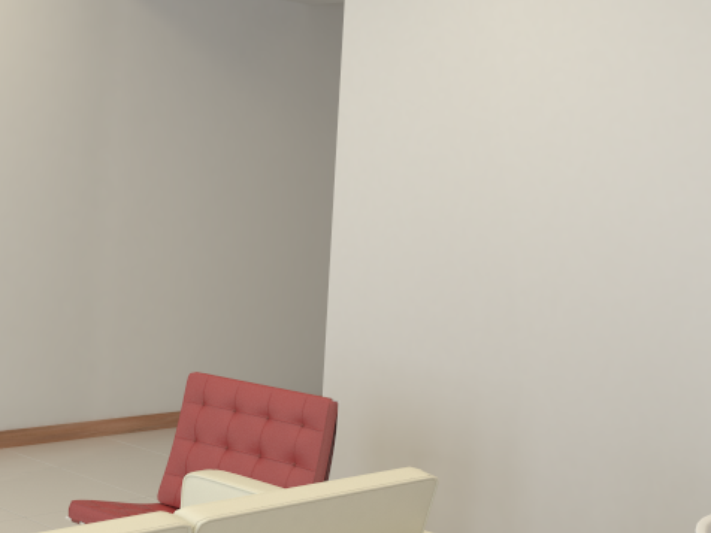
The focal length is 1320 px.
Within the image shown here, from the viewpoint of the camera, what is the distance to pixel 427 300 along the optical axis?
5986mm

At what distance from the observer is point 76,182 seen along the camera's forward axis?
7.55 m

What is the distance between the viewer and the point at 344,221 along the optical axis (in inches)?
248

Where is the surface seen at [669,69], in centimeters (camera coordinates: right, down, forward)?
(122, -77, 519)

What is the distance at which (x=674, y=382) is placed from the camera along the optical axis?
17.1 ft

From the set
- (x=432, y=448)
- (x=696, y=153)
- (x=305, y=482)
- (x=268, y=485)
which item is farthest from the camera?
(x=432, y=448)

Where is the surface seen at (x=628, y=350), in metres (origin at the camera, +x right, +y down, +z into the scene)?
(1.06, 0.32, 5.34)

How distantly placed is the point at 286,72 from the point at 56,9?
1913mm

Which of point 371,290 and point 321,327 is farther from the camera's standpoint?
point 321,327

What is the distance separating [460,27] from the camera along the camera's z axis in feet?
19.1

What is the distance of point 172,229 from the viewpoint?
8.14 m

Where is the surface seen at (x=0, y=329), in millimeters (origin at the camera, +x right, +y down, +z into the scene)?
(-1956, 349, 7260)

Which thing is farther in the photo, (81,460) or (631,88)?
(81,460)

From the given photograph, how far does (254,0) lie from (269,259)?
171 cm

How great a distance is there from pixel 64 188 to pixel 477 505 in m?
3.09

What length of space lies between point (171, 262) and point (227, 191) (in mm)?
628

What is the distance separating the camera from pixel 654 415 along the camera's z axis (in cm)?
528

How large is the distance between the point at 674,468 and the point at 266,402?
1567 millimetres

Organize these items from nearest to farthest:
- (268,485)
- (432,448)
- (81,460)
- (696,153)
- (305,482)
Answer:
(268,485) → (305,482) → (696,153) → (432,448) → (81,460)

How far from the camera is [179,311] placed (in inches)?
325

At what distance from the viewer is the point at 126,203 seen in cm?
784

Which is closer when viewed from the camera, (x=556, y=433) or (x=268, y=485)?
(x=268, y=485)

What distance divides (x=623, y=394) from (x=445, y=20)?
179 cm
